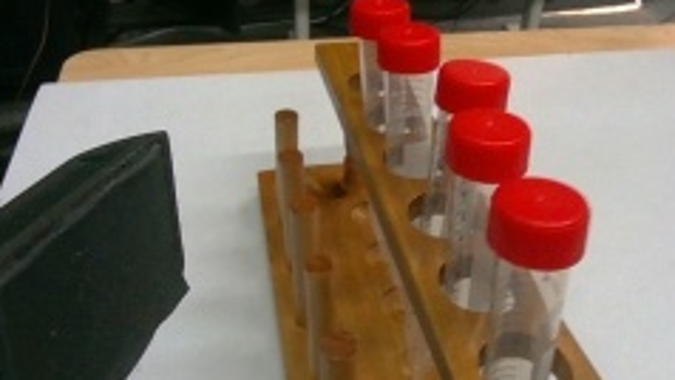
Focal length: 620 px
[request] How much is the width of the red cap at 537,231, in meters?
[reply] 0.019 m.
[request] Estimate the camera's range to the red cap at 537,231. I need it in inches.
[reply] 4.8 in.
